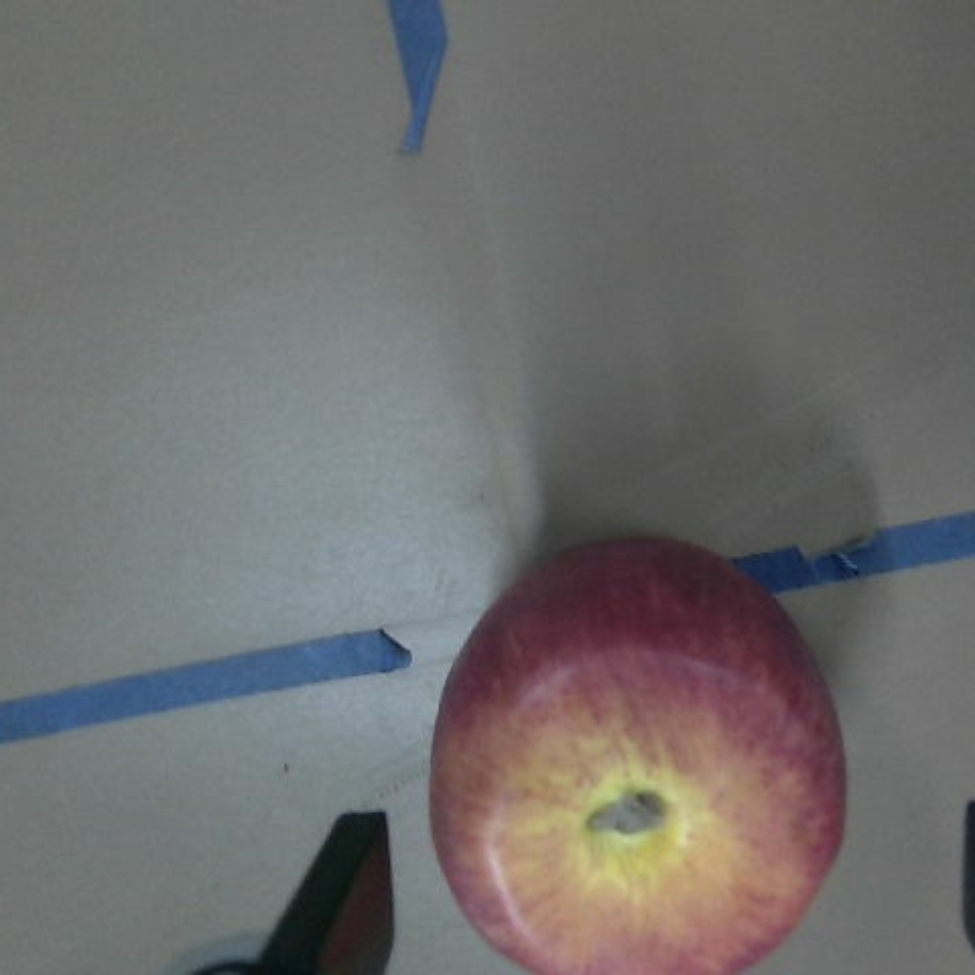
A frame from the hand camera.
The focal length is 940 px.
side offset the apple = Left 0.6 cm
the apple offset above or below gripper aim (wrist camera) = Up 1.8 cm
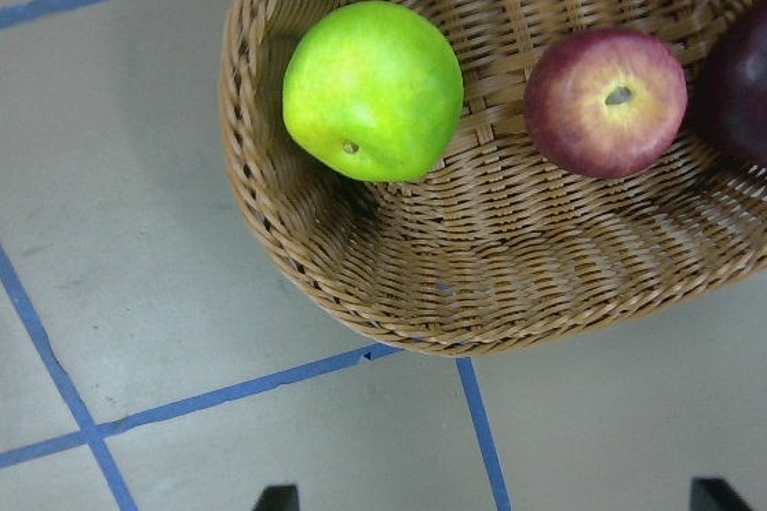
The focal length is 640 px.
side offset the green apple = Left 4.1 cm
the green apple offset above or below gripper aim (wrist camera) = Up 11.7 cm
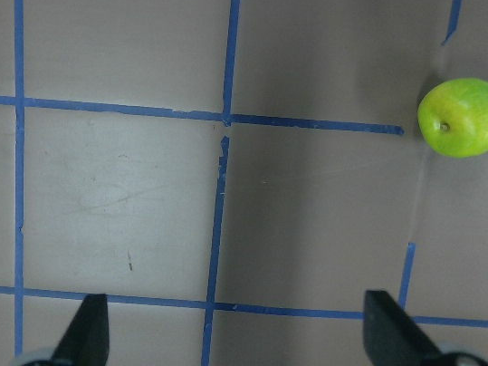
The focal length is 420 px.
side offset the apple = Right 23.9 cm
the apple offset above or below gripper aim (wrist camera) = Up 6.6 cm
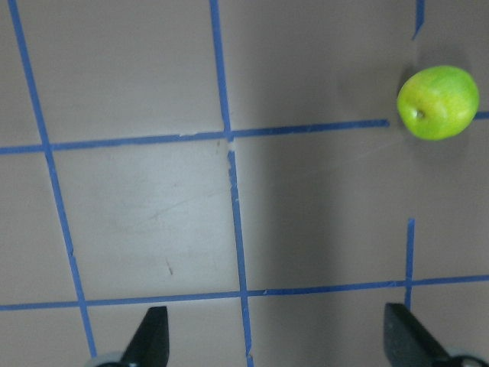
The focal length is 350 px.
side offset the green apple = Right 19.1 cm
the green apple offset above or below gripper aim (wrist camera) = Up 12.4 cm
